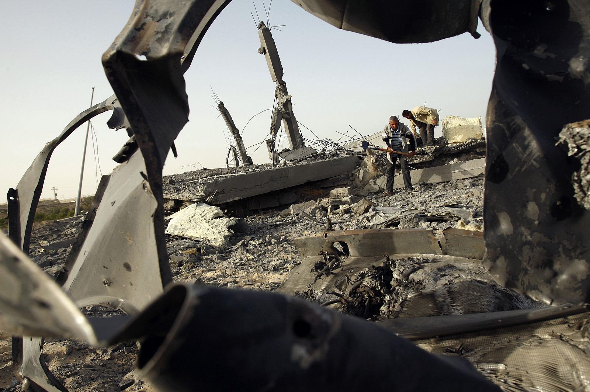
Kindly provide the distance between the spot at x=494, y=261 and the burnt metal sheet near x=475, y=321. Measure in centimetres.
47

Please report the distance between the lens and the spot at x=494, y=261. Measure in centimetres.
298

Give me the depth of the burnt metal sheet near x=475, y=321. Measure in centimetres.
312

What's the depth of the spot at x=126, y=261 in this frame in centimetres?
291

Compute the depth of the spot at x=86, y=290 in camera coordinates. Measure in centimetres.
301

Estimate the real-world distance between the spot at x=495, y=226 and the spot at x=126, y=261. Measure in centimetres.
243

